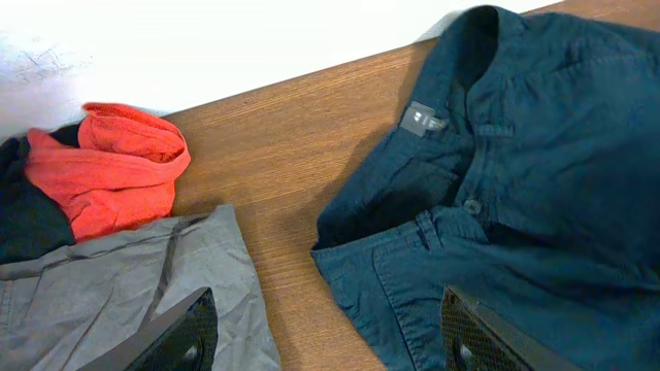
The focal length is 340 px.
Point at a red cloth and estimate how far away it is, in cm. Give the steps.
Position in the image: (106, 179)
Edge pixels: (48, 195), (181, 134)
Apparent size = sqrt((181 - 48)^2 + (195 - 134)^2) = 146 px
Actual size: about 16.8 cm
Distance from the camera = focal length * actual size / apparent size = 340 * 16.8 / 146 = 39.1 cm
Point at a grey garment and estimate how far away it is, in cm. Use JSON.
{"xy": [80, 295], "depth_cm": 34.5}
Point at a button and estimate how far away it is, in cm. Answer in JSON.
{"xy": [472, 206], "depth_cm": 34.8}
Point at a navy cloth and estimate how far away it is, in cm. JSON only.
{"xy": [500, 206], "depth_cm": 34.9}
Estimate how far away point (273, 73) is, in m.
0.419
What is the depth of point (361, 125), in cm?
41.0
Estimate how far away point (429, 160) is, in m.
0.377
